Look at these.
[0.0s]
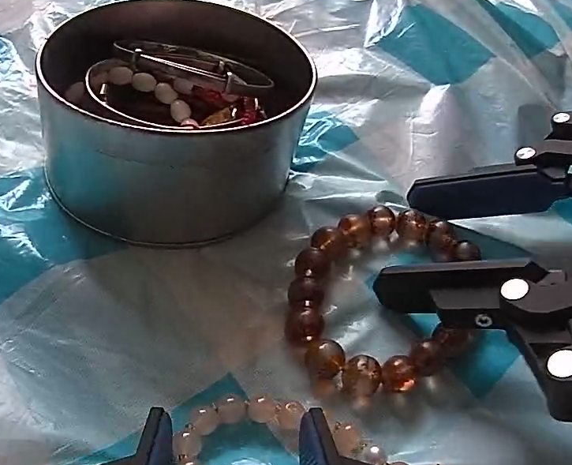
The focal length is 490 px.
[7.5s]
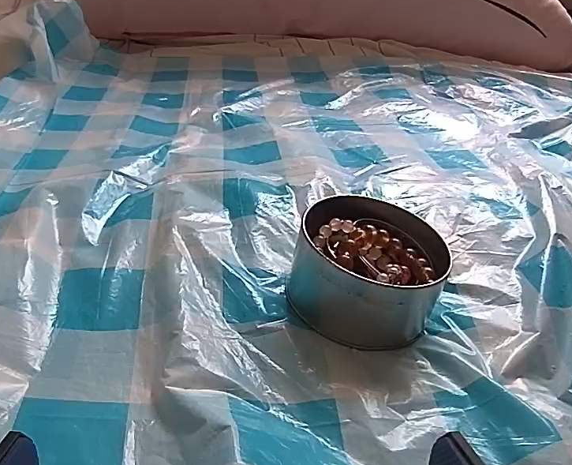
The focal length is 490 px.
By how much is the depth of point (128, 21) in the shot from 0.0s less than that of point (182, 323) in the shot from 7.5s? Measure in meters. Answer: 0.082m
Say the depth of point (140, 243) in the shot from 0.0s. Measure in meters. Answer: 0.157m
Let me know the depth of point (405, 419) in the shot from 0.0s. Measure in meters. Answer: 0.130m
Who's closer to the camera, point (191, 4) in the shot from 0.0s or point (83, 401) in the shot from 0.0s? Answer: point (83, 401) in the shot from 0.0s
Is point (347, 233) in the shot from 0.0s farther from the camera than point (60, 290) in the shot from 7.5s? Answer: no
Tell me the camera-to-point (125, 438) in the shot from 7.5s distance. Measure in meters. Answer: 0.200m
